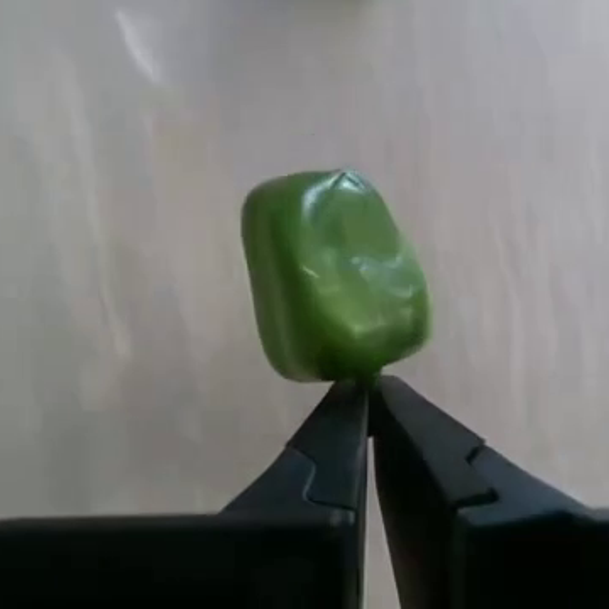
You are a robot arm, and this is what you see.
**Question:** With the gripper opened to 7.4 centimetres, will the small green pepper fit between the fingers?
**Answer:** Yes.

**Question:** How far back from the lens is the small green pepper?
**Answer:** 9.5 centimetres.

